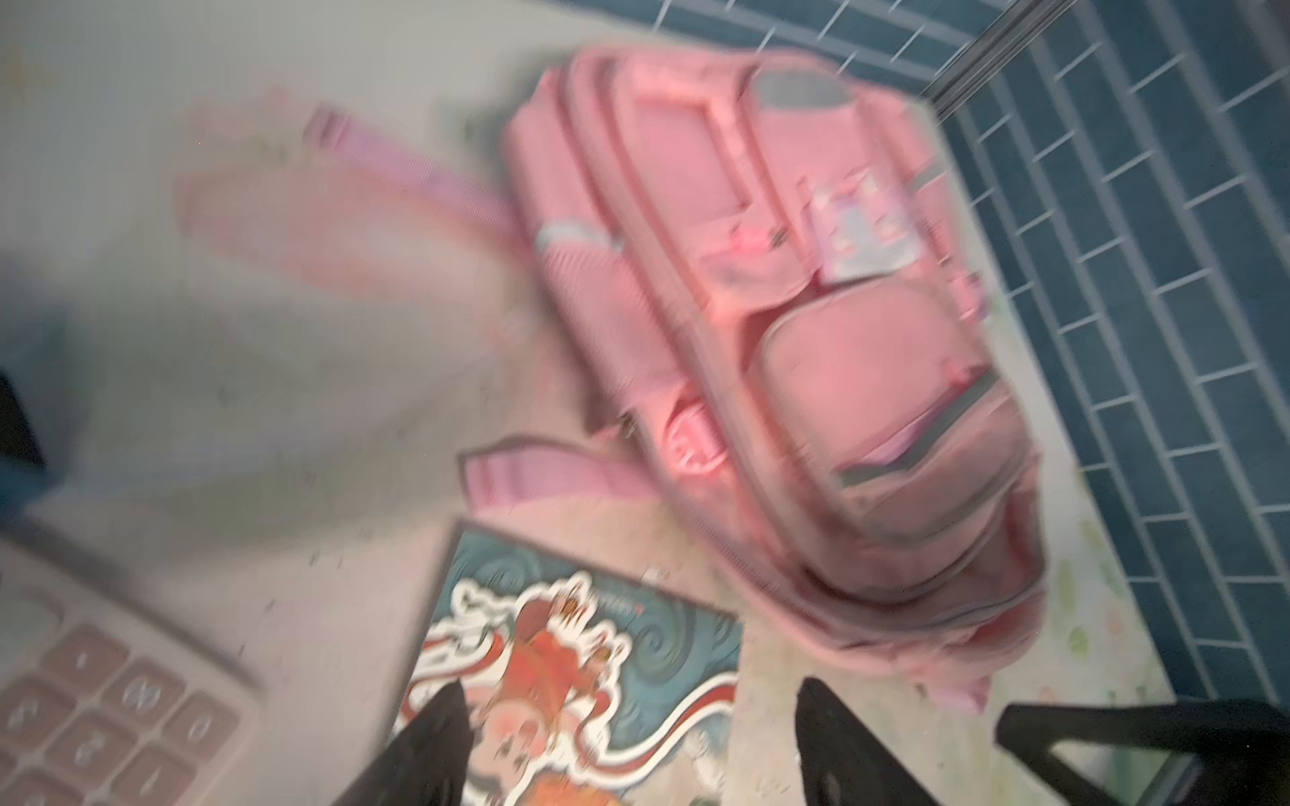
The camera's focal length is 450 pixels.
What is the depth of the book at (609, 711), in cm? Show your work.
Actual span ≈ 17.2 cm
Edges: (421, 647), (726, 751)
Span in the image = √((726 - 421)² + (751 - 647)²) = 322 px
Distance from the camera = focal length · actual span / span in the image = 450 · 17.2 / 322 = 24.0 cm
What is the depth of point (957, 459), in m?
0.288
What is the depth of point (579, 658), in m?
0.232
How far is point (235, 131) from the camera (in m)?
0.227
